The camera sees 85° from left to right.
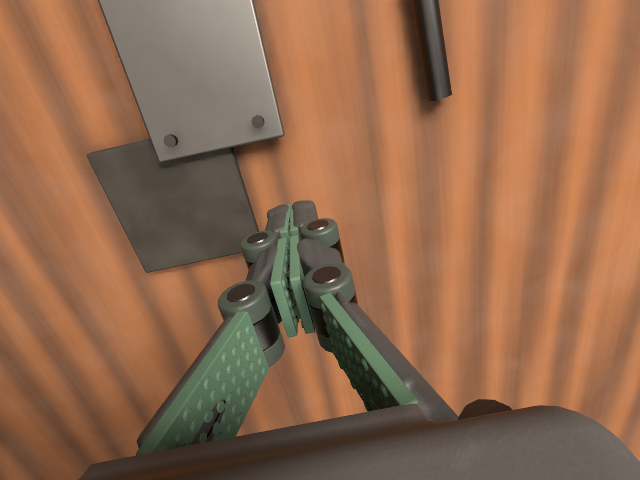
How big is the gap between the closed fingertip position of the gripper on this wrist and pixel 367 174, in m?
0.122

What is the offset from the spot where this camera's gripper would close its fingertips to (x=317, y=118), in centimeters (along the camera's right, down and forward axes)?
(1.0, -8.6, 8.0)

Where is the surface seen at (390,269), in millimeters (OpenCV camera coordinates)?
(62, 26, 308)

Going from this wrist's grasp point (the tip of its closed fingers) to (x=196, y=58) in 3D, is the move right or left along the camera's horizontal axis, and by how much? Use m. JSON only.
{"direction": "left", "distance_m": 0.065}

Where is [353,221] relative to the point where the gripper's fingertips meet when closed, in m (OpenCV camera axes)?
(0.039, -0.015, 0.116)

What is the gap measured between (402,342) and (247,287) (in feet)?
0.885

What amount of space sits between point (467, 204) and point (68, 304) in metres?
0.351

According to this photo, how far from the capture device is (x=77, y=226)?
10.88 inches

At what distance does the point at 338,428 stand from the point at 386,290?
0.274 meters

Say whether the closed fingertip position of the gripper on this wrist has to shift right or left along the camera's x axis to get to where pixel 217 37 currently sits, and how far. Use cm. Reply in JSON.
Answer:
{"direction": "left", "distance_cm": 5.1}

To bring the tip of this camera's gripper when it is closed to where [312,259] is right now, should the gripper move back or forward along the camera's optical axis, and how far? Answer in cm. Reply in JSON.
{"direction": "back", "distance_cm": 4.5}

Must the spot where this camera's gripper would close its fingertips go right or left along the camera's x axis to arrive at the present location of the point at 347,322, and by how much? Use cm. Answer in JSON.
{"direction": "right", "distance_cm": 1.9}

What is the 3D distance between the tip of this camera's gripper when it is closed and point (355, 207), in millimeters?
121

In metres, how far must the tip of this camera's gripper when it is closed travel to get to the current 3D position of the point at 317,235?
0.032

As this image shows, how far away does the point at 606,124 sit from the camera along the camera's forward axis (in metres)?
0.262

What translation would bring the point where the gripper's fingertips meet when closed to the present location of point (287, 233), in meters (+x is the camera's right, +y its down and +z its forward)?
(-0.002, -0.002, -0.019)

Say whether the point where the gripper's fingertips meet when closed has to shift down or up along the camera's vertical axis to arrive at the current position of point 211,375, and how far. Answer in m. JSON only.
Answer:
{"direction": "down", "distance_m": 0.034}

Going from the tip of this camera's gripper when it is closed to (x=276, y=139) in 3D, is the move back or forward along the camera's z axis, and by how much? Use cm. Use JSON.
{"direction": "forward", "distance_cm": 8.5}

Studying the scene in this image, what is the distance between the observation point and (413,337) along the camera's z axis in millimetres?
344

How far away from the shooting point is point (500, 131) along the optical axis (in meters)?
0.261
